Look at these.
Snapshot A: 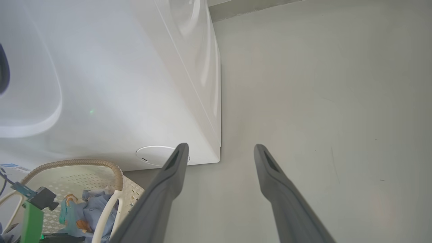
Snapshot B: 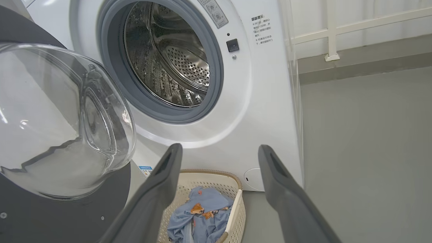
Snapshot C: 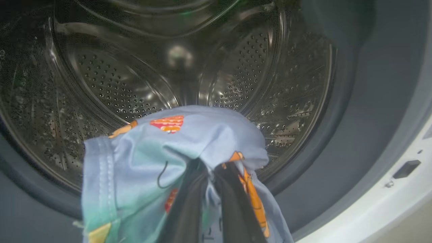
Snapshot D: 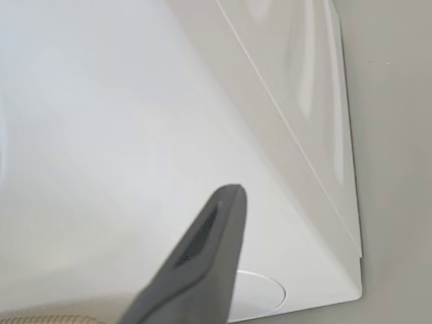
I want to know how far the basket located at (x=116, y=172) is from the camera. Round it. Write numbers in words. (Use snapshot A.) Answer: twenty-seven centimetres
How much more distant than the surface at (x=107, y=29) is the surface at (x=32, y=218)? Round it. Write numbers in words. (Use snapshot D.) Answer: thirteen centimetres
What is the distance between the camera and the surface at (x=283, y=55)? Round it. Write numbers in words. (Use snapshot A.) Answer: fifty-four centimetres
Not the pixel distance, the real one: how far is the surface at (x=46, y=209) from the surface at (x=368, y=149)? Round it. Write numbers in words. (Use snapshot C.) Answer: twenty-eight centimetres
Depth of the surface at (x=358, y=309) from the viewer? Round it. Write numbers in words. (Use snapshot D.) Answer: forty-three centimetres
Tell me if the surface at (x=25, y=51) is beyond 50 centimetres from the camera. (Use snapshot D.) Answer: no
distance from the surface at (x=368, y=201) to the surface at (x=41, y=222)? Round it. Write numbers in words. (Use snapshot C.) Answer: thirty-one centimetres
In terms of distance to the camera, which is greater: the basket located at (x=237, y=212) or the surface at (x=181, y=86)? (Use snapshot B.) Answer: the surface at (x=181, y=86)
